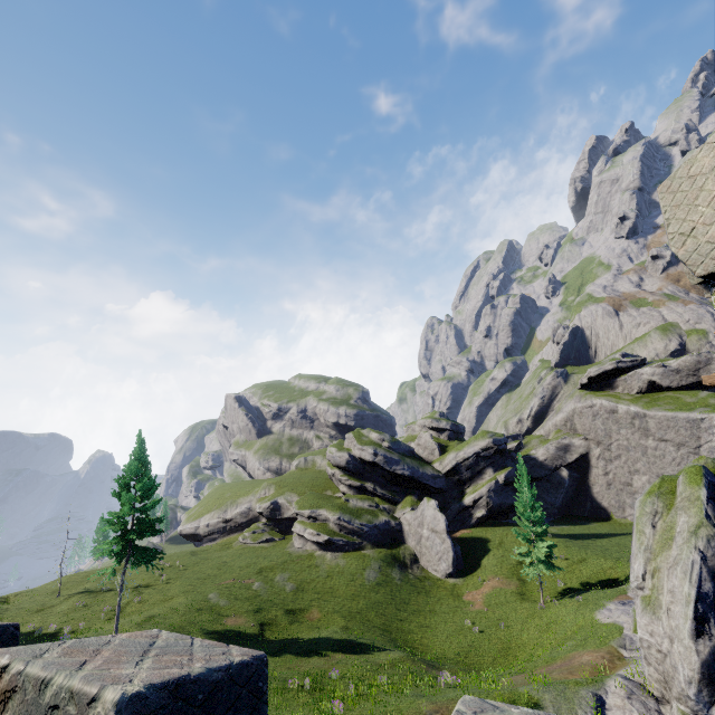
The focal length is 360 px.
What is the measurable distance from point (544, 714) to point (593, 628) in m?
31.4

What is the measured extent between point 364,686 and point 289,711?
441 cm

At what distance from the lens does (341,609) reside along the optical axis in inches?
1407

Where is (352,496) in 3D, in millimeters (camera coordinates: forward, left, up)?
(52719, 741, -20511)

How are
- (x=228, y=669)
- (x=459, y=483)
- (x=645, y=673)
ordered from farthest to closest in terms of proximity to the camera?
(x=459, y=483), (x=645, y=673), (x=228, y=669)

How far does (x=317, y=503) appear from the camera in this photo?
50844mm

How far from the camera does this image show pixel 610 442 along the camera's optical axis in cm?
5291

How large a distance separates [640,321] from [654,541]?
71.9 metres

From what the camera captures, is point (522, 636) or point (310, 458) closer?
point (522, 636)

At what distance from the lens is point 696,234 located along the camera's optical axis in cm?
568

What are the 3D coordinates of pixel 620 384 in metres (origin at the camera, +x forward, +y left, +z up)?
(56.16, -41.33, -4.30)

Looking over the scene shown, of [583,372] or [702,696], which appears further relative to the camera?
[583,372]

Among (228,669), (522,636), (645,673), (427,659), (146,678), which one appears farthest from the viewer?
(522,636)

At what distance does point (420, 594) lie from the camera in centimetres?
4000

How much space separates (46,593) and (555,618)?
2032 inches

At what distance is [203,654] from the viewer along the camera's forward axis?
2904 mm

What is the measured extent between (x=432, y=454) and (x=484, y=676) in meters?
37.2

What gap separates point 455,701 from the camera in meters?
16.1

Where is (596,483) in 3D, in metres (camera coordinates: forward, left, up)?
(55.34, -36.92, -19.46)

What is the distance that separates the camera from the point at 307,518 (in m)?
49.4

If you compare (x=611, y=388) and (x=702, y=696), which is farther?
(x=611, y=388)

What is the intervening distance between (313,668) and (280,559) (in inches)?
857

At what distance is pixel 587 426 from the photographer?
5634 centimetres
